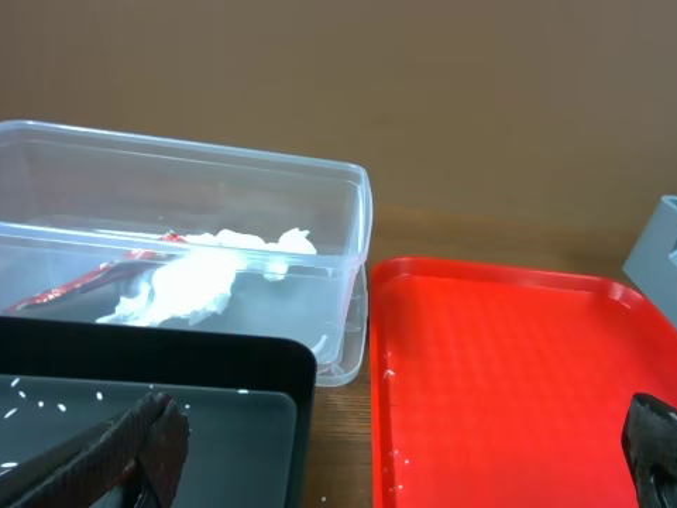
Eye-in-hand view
- the black tray at (74, 360) left-right relation to gripper: Left
- the black tray at (74, 360) approach depth from the jaw tips: 16 cm
